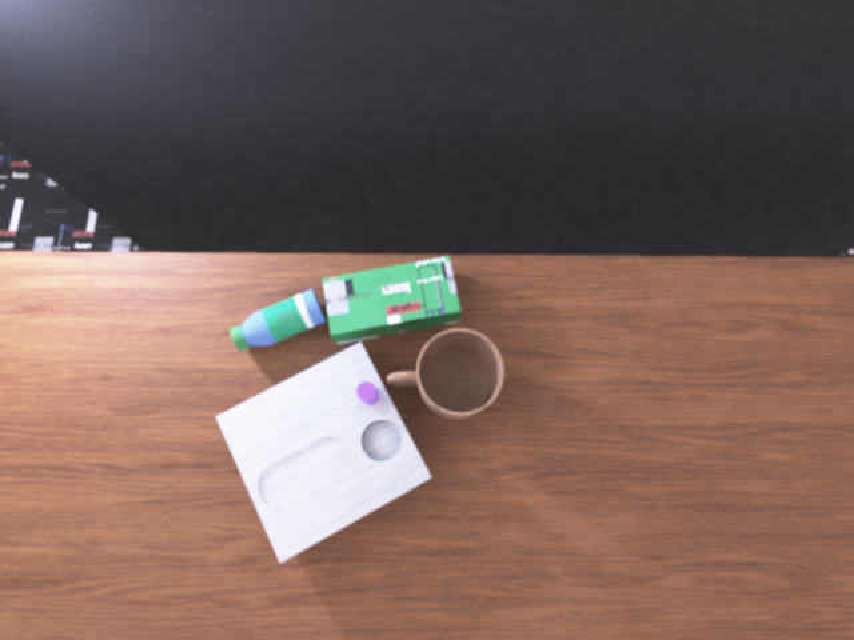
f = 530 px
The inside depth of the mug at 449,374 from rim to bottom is 0.080m.
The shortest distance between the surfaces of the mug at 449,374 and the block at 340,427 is 0.005m.
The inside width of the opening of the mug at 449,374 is 0.090m.
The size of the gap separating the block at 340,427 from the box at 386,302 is 0.015m.
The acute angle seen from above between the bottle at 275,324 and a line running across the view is 24°.
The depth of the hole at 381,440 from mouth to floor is 0.021m.
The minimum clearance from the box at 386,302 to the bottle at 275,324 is 0.008m.
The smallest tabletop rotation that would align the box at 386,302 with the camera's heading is 78°.
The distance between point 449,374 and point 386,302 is 0.120m.
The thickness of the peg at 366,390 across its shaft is 0.020m.
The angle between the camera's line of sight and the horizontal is 75°.
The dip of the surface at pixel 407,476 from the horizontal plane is 0°.
